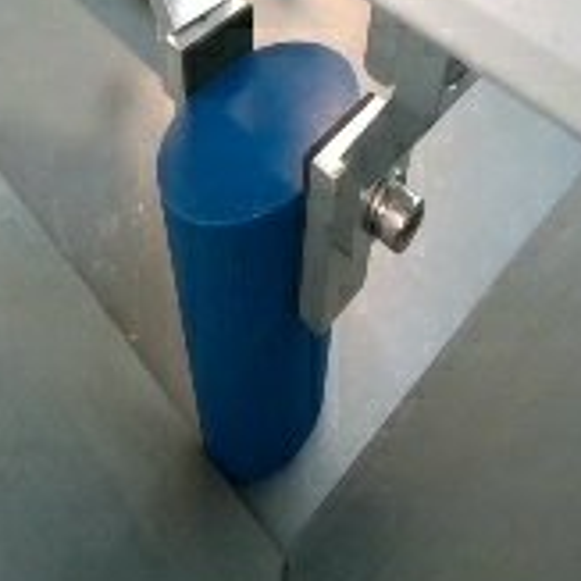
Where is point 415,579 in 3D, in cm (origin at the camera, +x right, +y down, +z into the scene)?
(3.0, 5.2, 13.4)

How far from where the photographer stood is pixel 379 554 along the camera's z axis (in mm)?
148

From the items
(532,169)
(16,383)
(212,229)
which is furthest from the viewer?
(532,169)

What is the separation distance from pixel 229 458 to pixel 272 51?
9.5cm

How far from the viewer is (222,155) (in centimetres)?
12.4

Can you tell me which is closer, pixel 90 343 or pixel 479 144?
pixel 90 343

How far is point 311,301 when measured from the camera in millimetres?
136

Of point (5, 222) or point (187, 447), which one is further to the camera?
point (5, 222)

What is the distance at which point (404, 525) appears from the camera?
5.93 inches

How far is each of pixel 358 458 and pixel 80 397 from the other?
94 millimetres

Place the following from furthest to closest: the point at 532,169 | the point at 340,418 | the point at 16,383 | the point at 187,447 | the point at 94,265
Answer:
the point at 532,169, the point at 94,265, the point at 340,418, the point at 187,447, the point at 16,383

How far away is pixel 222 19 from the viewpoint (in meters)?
0.134

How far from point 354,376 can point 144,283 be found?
92 mm

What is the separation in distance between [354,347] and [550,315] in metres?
0.069

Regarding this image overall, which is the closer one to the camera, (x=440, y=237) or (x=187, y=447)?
(x=187, y=447)

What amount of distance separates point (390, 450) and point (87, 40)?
240 mm

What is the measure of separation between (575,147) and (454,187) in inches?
2.45

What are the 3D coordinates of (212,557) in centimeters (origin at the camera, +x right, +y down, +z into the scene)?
(-2.2, 5.7, 15.2)

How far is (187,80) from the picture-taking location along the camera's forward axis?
133 mm

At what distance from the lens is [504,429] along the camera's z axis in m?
0.156

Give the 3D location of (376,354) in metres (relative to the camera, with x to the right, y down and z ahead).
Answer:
(0.033, 0.019, 0.219)

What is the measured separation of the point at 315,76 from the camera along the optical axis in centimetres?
13.6

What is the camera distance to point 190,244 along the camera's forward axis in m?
0.121
